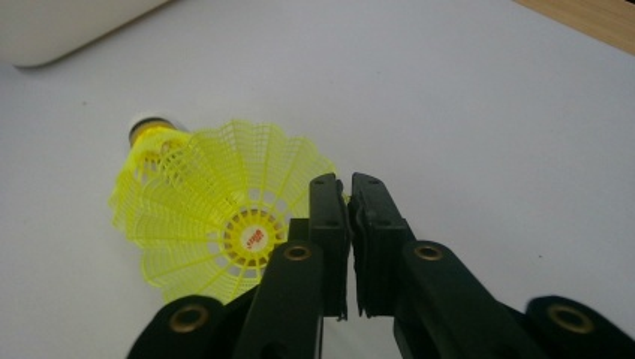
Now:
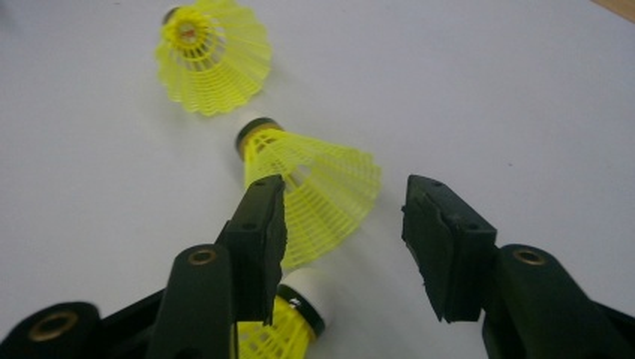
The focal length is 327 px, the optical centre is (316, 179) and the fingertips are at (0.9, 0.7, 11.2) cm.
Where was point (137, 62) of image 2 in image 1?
[102, 177]
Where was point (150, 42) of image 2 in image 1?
[117, 151]
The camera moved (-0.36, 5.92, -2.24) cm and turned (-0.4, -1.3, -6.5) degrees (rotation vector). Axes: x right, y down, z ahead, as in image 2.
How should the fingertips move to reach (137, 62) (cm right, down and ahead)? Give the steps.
In image 1: (102, 177)
Lens distortion: small
With the camera's turn undone = (102, 177) rotated by (0.4, 1.3, 6.5) degrees = (114, 151)
Shift in y = 151 − 62 = 89 px
Pixels from centre = 151 − 179 = -28 px
Depth = (focal length × move down − pixels from centre × move ahead) / shift = (327 × 5.92 − (-28) × (-2.24)) / 89 = (1935.84 − 62.72) / 89 = 1873.12 / 89 = 21.0 cm
Right of the camera ≈ -11.6 cm
Down from the camera ≈ -7.7 cm
Offset = (right, down, depth) − fingertips = (-11.6, -7.7, 21.0) − (0.9, 0.7, 11.2) = (-12.5, -8.4, 9.8) cm
Between the fingers? no
